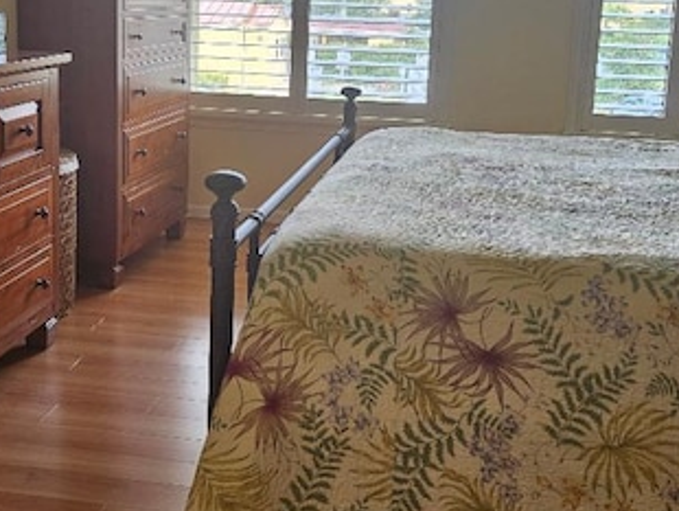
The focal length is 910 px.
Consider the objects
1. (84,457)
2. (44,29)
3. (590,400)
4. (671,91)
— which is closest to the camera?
(590,400)

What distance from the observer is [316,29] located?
194 inches

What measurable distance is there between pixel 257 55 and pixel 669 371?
3.57m

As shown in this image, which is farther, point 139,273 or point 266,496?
point 139,273

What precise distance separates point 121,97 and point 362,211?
194 centimetres

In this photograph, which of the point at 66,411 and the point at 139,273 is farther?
the point at 139,273

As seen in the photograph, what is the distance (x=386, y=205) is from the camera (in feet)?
7.79

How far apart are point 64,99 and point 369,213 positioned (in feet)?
6.84

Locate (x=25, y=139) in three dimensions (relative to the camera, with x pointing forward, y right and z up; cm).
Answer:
(299, -105, 39)

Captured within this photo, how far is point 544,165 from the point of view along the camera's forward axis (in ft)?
9.97

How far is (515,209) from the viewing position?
2.43 m

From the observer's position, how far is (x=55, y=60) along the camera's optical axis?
10.3 ft

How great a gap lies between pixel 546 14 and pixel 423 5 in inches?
25.7

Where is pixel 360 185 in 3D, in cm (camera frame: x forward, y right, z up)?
(260, 6, 20)

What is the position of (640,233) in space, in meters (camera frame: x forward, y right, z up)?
(2.23, 0.73, 0.06)

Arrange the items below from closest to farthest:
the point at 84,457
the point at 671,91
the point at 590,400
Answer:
the point at 590,400 → the point at 84,457 → the point at 671,91

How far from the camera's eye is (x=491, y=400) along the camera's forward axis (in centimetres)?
198

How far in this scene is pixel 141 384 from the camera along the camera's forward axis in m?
3.11

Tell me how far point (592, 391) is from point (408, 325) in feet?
1.32

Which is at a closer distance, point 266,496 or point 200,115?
point 266,496

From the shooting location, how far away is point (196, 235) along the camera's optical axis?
194 inches

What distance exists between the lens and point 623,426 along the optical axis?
1.94 m

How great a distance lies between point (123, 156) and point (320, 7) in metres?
1.57
